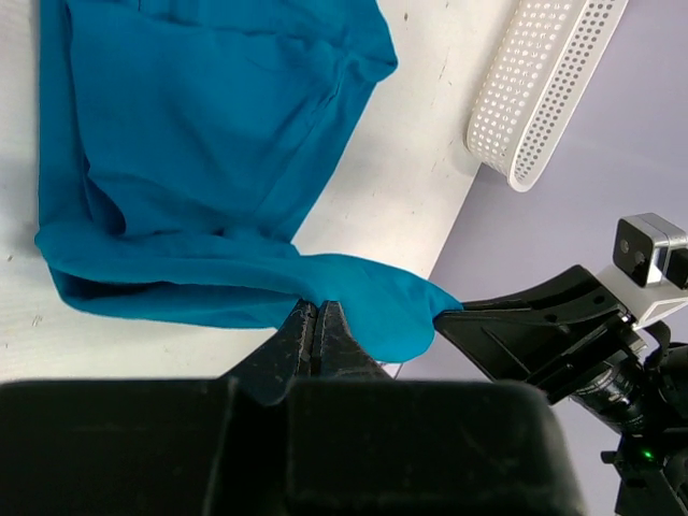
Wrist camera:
[INFO] range to point (454, 214) (metres): 0.744
[INFO] lens-to-point (56, 468) distance (metres): 0.030
[INFO] point (30, 61) distance to camera (metres): 0.188
